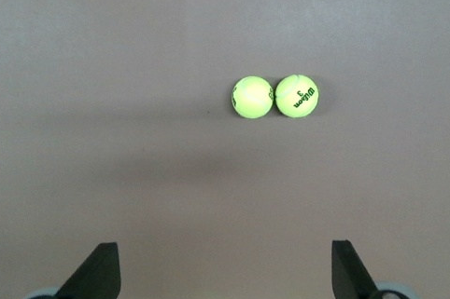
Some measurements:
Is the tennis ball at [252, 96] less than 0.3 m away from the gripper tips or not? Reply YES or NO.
NO
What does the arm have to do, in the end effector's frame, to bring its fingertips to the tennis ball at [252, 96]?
right by 0.019 m, up by 0.045 m, forward by 0.401 m
